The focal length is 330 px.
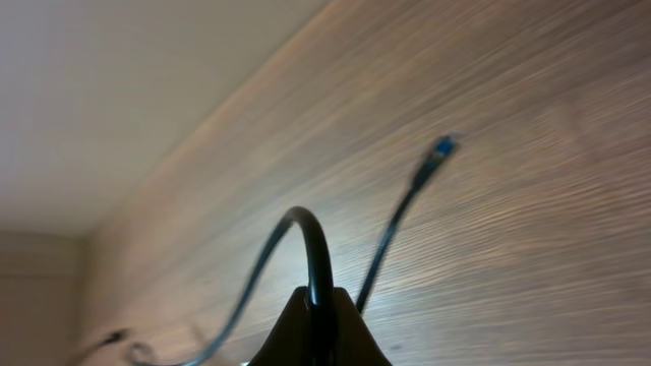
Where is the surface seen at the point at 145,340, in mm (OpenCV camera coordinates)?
(-314, 282, 582)

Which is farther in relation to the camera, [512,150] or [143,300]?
[143,300]

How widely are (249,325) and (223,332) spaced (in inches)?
2.31

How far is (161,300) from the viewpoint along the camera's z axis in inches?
22.77

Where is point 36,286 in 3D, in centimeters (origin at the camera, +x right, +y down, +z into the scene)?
(-72.6, 26.4, 82.8)

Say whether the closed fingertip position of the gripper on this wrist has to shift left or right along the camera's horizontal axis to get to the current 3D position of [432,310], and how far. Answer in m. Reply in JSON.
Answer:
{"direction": "right", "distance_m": 0.094}

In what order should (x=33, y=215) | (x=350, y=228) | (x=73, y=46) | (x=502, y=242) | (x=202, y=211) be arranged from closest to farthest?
(x=502, y=242)
(x=350, y=228)
(x=73, y=46)
(x=202, y=211)
(x=33, y=215)

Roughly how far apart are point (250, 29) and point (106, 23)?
0.596 feet

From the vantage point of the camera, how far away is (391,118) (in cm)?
34.6

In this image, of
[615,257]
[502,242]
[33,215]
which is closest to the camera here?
[615,257]

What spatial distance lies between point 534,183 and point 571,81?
0.268 ft

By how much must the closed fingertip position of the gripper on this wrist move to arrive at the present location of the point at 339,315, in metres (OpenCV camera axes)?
(0.004, -0.005, -0.022)

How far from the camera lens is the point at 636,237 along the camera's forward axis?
207 millimetres

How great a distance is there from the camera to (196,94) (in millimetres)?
555

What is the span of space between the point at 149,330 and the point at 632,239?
67.1 centimetres

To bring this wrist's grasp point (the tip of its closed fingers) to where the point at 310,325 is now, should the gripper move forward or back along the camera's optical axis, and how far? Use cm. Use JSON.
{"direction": "back", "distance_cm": 2.1}

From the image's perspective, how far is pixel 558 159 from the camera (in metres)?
0.24

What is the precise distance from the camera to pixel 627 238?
210 mm

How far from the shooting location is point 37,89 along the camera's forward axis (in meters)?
0.48

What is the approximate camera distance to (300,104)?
44.5 cm

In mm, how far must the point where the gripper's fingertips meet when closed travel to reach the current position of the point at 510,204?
220

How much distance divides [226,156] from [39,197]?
516mm

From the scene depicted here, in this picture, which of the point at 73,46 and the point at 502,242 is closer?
the point at 502,242

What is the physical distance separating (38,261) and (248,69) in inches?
31.43

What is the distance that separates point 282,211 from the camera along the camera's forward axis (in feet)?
1.39

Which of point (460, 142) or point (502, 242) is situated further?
point (460, 142)

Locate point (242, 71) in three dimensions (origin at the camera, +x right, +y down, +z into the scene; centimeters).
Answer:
(-12.9, -17.9, 53.3)
